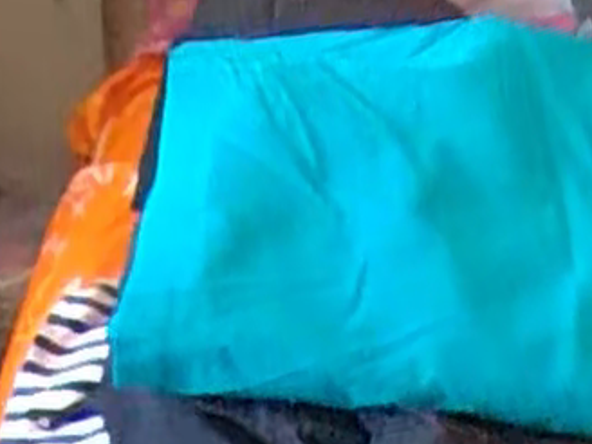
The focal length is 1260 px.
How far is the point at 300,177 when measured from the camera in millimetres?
623

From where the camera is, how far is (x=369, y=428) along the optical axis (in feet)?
1.748

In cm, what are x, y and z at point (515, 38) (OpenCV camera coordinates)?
(12.7, -10.6, 72.9)

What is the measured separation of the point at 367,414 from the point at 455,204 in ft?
0.445

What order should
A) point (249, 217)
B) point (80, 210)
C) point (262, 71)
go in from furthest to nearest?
point (80, 210)
point (262, 71)
point (249, 217)

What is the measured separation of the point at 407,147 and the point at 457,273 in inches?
3.81

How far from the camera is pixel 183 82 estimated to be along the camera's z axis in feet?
2.112

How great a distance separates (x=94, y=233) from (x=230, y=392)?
1.431 ft

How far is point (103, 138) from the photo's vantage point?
1179mm

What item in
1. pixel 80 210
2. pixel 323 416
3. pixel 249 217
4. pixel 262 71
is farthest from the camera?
pixel 80 210

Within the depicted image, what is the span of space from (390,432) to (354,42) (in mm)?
264

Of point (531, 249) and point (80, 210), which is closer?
point (531, 249)

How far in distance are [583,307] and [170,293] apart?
0.189m

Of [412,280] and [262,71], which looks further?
[262,71]

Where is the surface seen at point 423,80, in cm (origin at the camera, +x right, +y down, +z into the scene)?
(7.0, -7.8, 69.3)

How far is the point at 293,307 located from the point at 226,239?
0.162ft

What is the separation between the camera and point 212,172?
61.8 cm

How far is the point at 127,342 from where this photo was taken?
54.7 centimetres

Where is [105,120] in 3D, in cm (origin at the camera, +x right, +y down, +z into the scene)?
(-17.6, -9.4, 116.3)

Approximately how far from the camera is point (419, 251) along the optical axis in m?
0.603

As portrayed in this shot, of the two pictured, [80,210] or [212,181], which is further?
[80,210]

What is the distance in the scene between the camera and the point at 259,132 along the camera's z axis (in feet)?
2.070

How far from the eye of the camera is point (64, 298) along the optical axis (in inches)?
30.29
